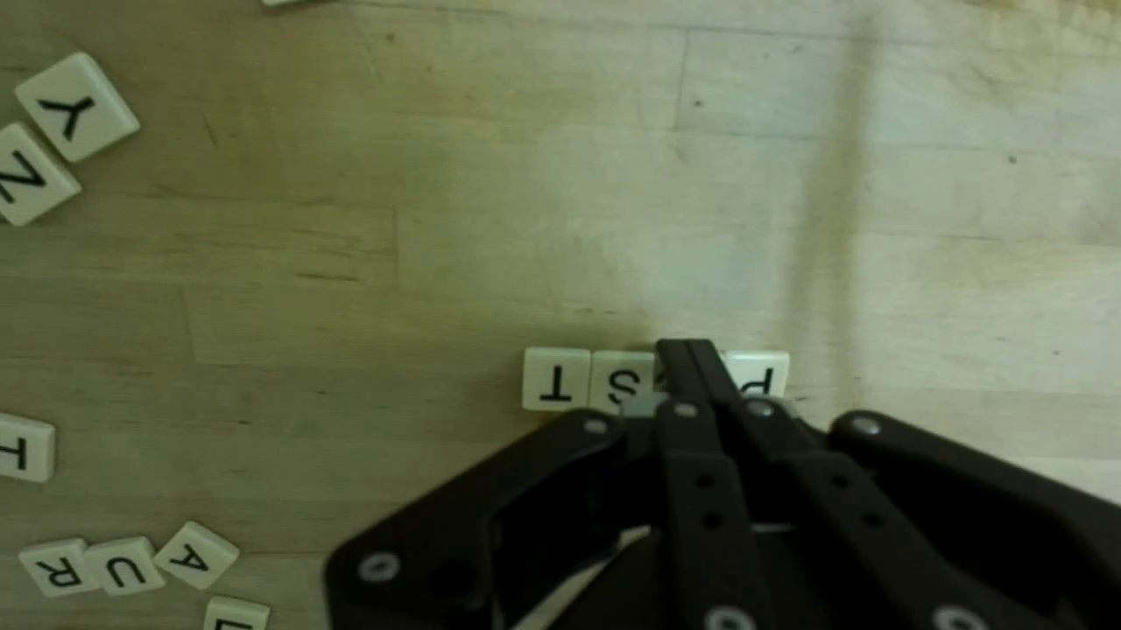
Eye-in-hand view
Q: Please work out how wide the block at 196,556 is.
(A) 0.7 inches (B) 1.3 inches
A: (A)
